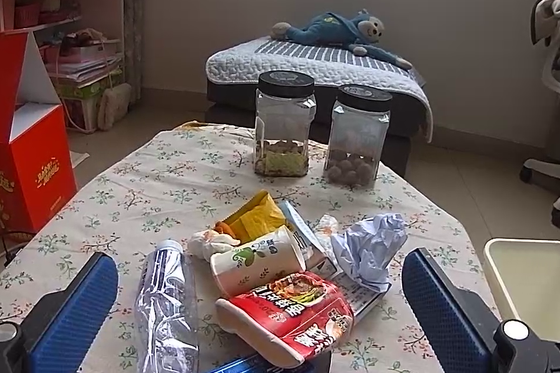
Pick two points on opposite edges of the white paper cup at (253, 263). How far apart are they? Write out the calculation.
True span ≈ 8.4 cm
Edge pixels: (215, 279), (298, 246)
Span in the image = sqrt((298 - 215)^2 + (279 - 246)^2) = 89 px
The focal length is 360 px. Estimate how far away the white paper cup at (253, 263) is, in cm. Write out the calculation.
Distance from the camera = focal length * true span / span in the image = 360 * 8.4 / 89 = 34.0 cm
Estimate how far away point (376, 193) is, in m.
0.584
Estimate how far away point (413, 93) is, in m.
0.790
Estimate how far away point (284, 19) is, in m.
1.378
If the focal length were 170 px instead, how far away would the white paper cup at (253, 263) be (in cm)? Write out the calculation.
Distance from the camera = focal length * true span / span in the image = 170 * 8.4 / 89 = 16.0 cm
